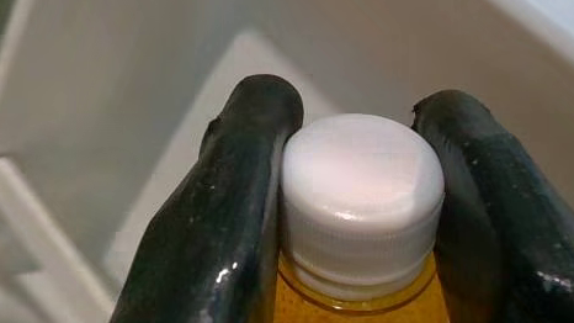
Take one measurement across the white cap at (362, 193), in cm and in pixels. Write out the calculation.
Actual size: about 3.0 cm
Endpoints: (362, 115), (362, 300)
Size in pixels = 300 - 115 = 185 px
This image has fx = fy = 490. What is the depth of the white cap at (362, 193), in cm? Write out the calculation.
Depth = focal length * actual size / size in pixels = 490 * 3.0 / 185 = 7.9 cm
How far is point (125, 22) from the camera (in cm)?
21.7
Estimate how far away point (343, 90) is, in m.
0.206
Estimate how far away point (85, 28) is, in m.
0.210
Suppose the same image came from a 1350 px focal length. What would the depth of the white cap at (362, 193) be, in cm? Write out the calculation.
Depth = focal length * actual size / size in pixels = 1350 * 3.0 / 185 = 21.9 cm
